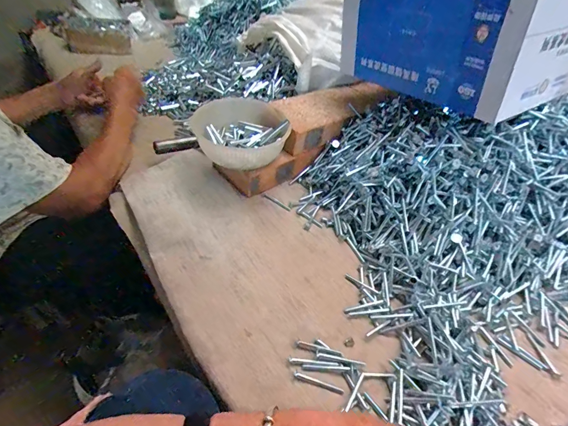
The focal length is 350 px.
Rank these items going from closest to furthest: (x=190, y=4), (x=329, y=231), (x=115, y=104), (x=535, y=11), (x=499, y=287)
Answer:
(x=535, y=11) → (x=499, y=287) → (x=329, y=231) → (x=115, y=104) → (x=190, y=4)

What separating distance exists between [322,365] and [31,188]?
504 mm

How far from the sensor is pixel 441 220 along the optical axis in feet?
1.646

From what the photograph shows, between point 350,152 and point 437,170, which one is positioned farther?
point 350,152

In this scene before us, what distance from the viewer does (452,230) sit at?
48.5 cm

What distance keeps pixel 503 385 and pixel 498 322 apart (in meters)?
0.094

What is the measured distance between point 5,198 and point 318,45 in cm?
63.5

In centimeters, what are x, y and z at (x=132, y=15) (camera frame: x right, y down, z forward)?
(-47.5, -62.0, 109.9)

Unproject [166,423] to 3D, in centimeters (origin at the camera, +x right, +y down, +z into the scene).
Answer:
(-9.3, 16.7, 27.8)

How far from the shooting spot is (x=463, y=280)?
471 millimetres

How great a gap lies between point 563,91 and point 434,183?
0.265 metres

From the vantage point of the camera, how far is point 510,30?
1.354 ft

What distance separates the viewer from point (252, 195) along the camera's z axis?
23.64 inches

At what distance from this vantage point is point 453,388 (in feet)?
1.167

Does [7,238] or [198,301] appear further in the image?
[7,238]

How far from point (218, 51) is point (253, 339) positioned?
896mm

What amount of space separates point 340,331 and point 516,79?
1.302ft

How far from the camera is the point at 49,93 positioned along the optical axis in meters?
0.712

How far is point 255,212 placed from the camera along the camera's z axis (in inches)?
22.49

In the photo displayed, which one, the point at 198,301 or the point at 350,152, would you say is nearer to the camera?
the point at 198,301

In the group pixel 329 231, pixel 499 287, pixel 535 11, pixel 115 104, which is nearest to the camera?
pixel 535 11

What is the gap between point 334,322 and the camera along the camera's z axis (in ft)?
1.429

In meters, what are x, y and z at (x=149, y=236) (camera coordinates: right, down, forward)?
(-0.197, 0.035, 0.515)
